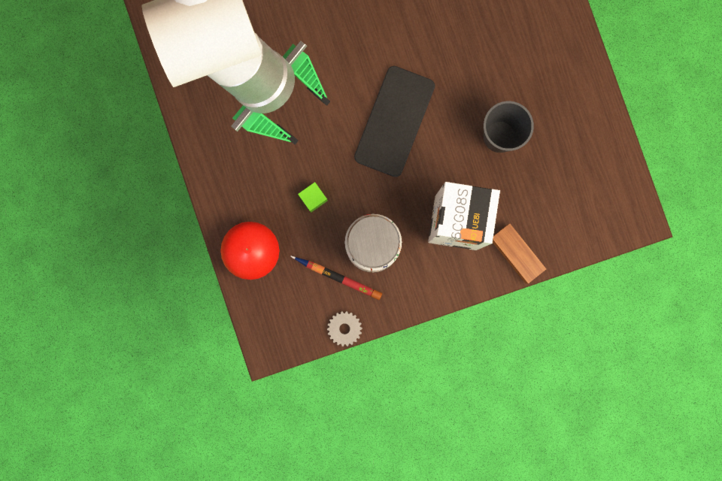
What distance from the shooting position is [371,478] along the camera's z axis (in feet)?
7.395

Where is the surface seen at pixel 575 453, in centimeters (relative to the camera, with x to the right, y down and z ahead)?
(43.2, 42.9, 225.6)

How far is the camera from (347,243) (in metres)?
1.518

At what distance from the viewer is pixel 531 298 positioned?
2.273 meters

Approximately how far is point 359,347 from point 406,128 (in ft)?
2.403

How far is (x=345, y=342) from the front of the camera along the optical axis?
162.8 centimetres

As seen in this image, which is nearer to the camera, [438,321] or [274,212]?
[274,212]

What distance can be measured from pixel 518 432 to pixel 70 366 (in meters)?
0.914

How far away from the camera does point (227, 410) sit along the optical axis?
226.1 centimetres

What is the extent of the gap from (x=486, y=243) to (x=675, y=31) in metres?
1.057

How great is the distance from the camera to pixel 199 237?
89.76 inches

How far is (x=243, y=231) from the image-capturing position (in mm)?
1577

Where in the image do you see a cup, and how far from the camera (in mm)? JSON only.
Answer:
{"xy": [508, 127], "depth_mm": 1651}

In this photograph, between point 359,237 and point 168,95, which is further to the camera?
point 168,95

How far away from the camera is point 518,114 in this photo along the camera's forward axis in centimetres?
158.8

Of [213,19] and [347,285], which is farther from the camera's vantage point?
[347,285]

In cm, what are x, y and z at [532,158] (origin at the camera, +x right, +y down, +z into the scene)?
(25.3, -12.0, 165.2)

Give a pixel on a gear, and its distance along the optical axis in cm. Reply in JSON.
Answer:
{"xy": [337, 332], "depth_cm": 162.9}

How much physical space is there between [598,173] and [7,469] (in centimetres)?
134.2
